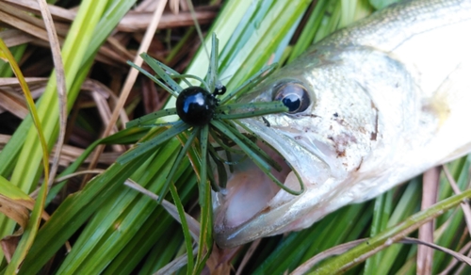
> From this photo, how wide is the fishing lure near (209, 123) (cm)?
5.9 cm
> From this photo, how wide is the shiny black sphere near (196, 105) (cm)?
1.1 cm
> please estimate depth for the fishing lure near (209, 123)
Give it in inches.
6.0 in
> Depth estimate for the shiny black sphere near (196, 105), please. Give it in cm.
14.6 cm
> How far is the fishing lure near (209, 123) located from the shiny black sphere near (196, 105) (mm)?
9 mm
